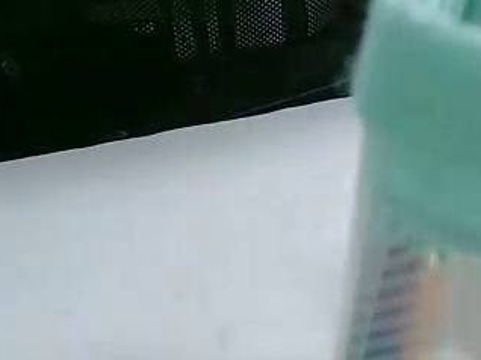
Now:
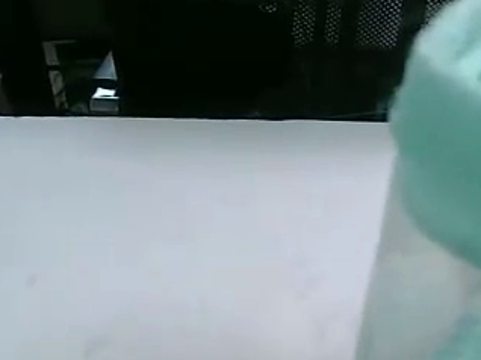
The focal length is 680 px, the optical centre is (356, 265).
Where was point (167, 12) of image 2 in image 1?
[31, 49]
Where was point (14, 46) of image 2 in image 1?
out of view
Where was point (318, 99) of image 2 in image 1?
[212, 111]
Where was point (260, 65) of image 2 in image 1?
[144, 87]
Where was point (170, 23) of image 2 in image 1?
[37, 60]
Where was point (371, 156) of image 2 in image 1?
[274, 158]
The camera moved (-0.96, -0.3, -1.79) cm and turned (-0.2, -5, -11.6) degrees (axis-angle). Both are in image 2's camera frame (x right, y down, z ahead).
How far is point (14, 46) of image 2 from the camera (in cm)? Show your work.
In image 1: out of view, so can't triangulate
Estimated depth ≈ 147.2 cm
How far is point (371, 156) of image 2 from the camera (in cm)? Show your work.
In image 1: (274, 158)
Lens distortion: small
With the camera's turn undone = (274, 158) rotated by (0.2, 5, 11.6) degrees = (357, 148)
Shift in x = 357 - 371 = -14 px
Pixels from centre = 357 - 356 = 1 px
Depth = (focal length · move right - pixels from centre · move ahead) / shift = (680 · (-0.96) - 1 · (-1.79)) / (-14) = (-652.8 - (-1.79)) / (-14) = -651.01 / (-14) = 46.5 cm
